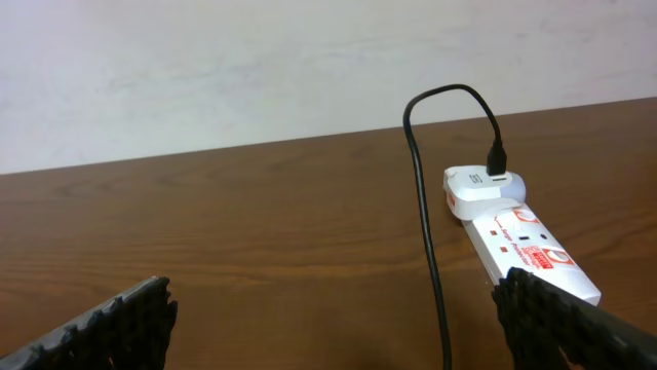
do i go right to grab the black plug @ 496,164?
Yes.
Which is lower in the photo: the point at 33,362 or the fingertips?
The point at 33,362.
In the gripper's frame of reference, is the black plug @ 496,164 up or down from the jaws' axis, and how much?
4.7 centimetres down.
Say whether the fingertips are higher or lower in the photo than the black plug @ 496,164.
Lower.
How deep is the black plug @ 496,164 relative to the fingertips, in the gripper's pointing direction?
23.2 centimetres.
